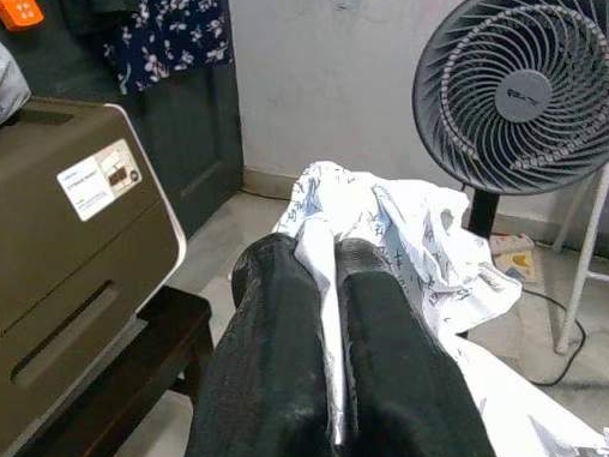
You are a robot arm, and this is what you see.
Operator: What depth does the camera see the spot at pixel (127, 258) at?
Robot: approx. 50.7cm
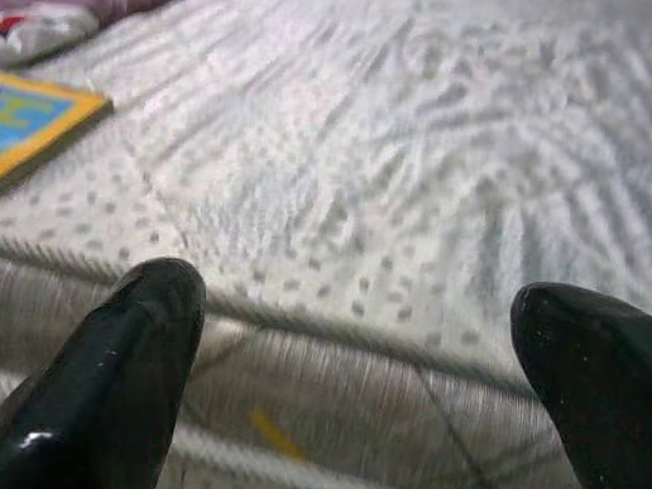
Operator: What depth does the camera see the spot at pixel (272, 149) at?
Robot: approx. 36.4cm
